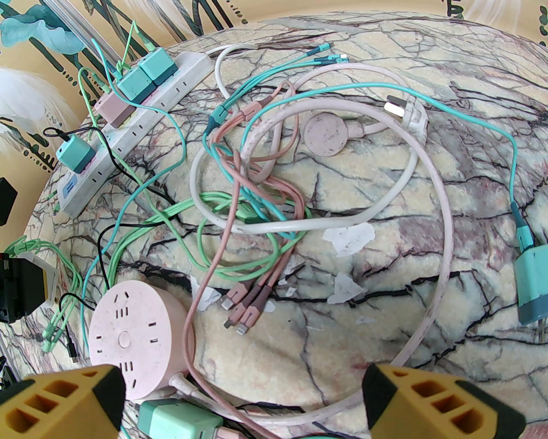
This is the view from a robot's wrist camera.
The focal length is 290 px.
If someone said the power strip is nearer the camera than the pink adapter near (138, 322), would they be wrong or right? wrong
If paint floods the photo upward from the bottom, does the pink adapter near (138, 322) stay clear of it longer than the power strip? no
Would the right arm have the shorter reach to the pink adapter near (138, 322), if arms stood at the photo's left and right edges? no
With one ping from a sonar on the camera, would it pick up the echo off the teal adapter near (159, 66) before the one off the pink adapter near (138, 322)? no
